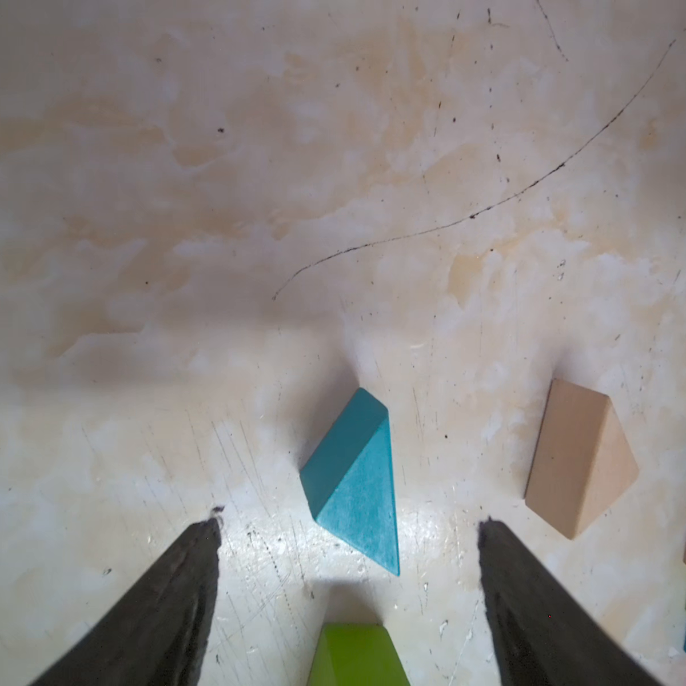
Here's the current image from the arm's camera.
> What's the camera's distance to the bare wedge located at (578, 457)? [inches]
6.3 inches
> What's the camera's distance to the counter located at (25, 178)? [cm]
11.2 centimetres
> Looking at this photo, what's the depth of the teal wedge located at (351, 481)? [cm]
12.3 centimetres
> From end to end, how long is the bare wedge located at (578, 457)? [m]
0.058 metres
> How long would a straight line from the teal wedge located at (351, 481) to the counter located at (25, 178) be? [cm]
13.1 centimetres
